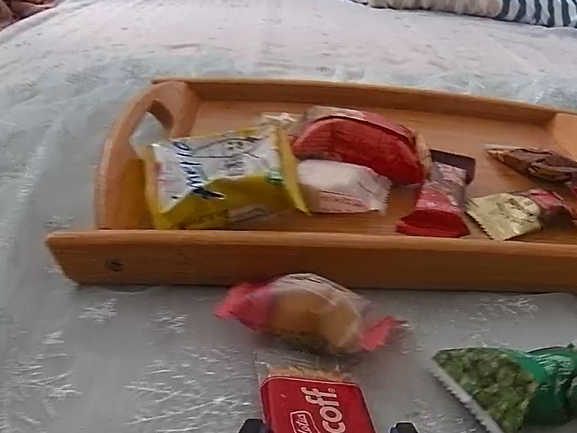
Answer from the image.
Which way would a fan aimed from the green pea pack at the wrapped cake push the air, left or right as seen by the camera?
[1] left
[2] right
1
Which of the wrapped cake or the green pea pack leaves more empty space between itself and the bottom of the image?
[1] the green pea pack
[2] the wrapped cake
2
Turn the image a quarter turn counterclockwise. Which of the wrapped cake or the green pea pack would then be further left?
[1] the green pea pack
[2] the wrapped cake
2
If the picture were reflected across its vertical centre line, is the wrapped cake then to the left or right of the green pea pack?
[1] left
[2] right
2
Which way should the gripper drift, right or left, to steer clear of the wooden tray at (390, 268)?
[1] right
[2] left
2
